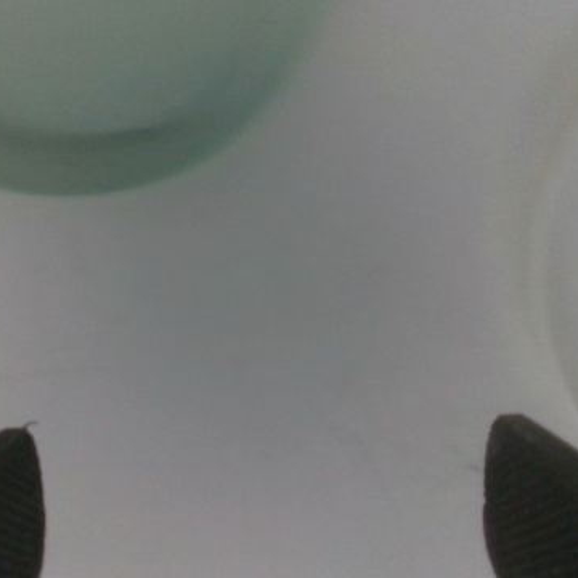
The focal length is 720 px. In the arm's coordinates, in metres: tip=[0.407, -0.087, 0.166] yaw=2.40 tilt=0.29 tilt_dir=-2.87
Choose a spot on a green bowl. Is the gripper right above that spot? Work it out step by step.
Green bowl: pixel (48, 81)
Spot straight below the gripper: (193, 319)
Offset right in the image ≈ -0.044 m
Offset up in the image ≈ 0.085 m
Image right, in the arm's axes = (cos(yaw), sin(yaw)) = (cos(2.40), sin(2.40)) = (-0.737, 0.675)
Image up, in the arm's axes = (-sin(yaw), cos(yaw)) = (-0.675, -0.737)
Move = offset right × image right + offset up × image up = -0.044 × (-0.737, 0.675) + 0.085 × (-0.675, -0.737) = (-0.025, -0.092) m
New position = tip + move = (0.407, -0.087) + (-0.025, -0.092) = (0.382, -0.179) m
Length of the move = √((-0.025)² + (-0.092)²) = 0.095 m
Lined up (within 0.02 m)? 0.095 ≥ 0.02, so no
